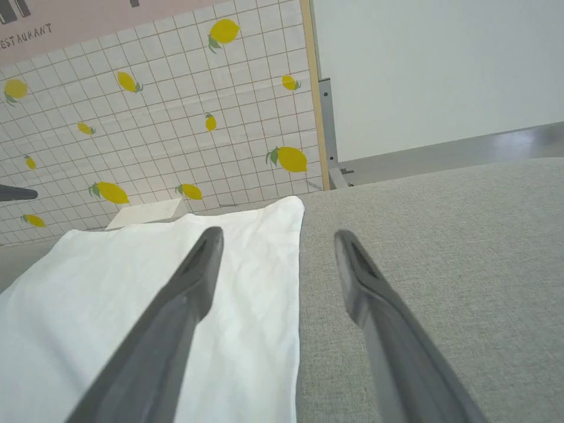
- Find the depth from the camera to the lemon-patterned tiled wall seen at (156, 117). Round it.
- 77cm
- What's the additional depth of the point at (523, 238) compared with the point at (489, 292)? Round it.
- 4cm
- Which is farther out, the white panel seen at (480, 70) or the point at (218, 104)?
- the white panel seen at (480, 70)
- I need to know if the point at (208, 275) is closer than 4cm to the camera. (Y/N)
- N
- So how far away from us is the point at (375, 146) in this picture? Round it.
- 101cm
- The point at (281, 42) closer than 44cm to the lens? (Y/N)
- N
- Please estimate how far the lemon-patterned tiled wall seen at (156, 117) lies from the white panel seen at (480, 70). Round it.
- 97cm
